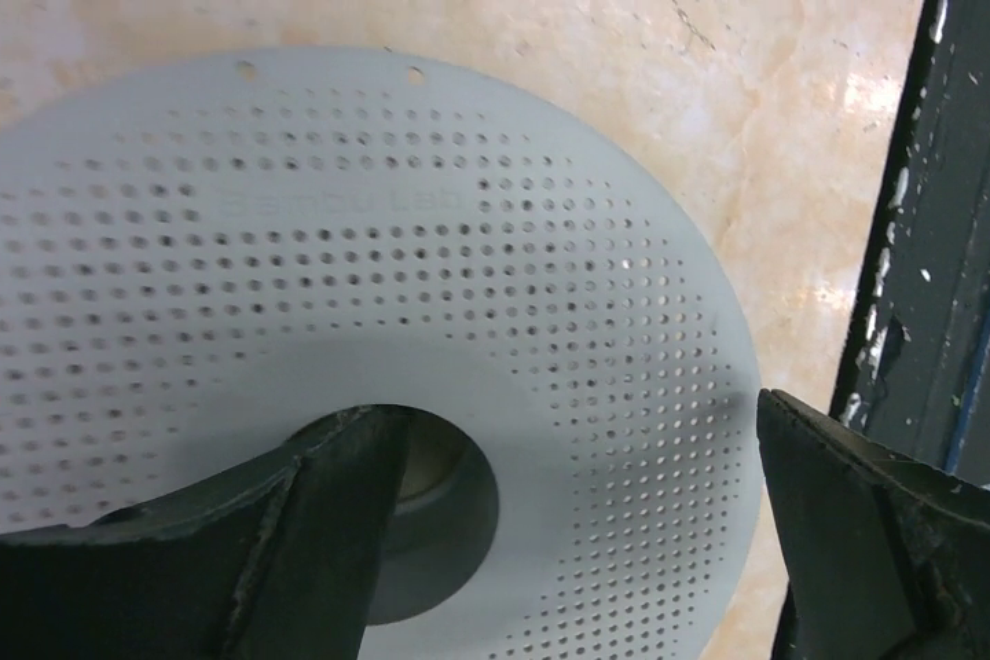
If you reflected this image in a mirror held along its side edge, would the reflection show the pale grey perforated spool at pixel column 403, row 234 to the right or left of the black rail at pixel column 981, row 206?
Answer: right
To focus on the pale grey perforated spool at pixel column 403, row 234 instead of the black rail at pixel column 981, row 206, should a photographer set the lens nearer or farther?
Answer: nearer
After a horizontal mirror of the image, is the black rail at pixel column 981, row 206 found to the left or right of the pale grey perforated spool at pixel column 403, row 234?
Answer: left
